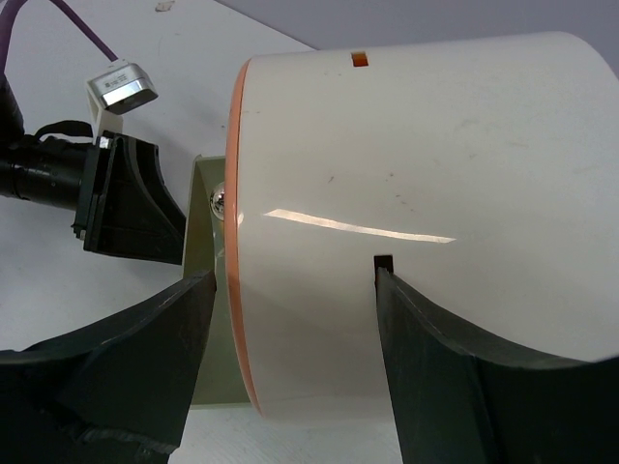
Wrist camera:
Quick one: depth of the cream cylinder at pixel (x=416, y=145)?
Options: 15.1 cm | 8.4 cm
15.1 cm
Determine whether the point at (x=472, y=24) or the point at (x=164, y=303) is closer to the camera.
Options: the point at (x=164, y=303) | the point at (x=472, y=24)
the point at (x=164, y=303)
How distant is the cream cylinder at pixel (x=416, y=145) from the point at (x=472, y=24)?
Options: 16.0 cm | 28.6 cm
28.6 cm
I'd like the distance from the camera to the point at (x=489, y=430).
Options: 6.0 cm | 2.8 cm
6.0 cm
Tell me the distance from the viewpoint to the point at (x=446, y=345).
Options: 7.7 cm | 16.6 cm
7.7 cm
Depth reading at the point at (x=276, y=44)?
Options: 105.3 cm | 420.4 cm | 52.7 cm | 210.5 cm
52.7 cm
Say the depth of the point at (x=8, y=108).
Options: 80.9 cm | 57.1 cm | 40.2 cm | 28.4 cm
28.4 cm
